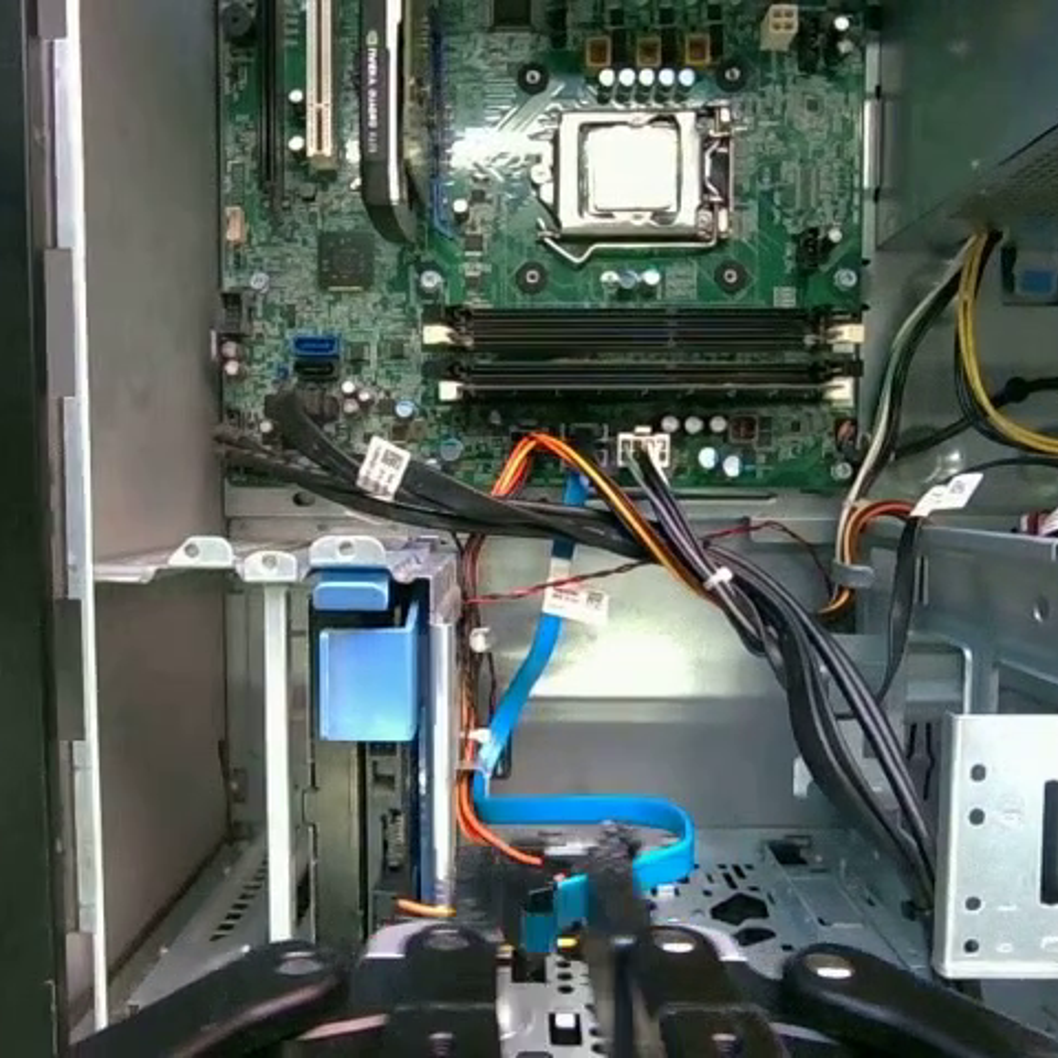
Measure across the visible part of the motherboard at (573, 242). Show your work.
True size ≈ 24.0 cm
Opposite edges: (222, 238), (859, 246)
Size in the image = √((859 − 222)² + (246 − 238)²) = 637 px
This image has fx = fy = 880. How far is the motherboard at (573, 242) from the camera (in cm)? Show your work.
Distance from the camera = focal length × true size / size in the image = 880 × 24.0 / 637 = 33.2 cm
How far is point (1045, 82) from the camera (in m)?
0.23
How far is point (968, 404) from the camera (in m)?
0.30
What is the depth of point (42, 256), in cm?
18.5
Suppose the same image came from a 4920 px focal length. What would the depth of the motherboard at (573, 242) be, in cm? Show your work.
Distance from the camera = focal length × true size / size in the image = 4920 × 24.0 / 637 = 185.4 cm
